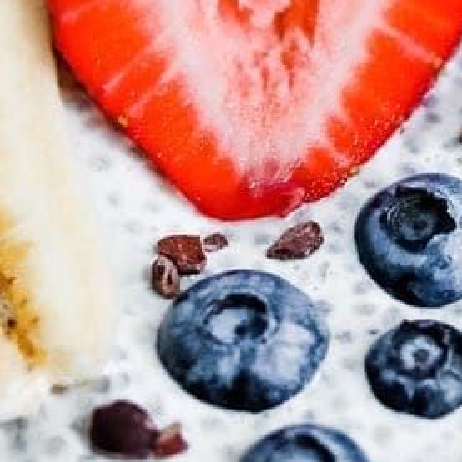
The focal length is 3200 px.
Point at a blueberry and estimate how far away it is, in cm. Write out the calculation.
Pixel: (242, 339)
Opposite edges: (157, 339), (327, 339)
Apparent span = 327 - 157 = 170 px
Actual span ≈ 1.3 cm
Depth = focal length × actual span / apparent span = 3200 × 1.3 / 170 = 24.5 cm
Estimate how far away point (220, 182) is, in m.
0.26
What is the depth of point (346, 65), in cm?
26.8
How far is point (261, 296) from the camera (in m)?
0.25
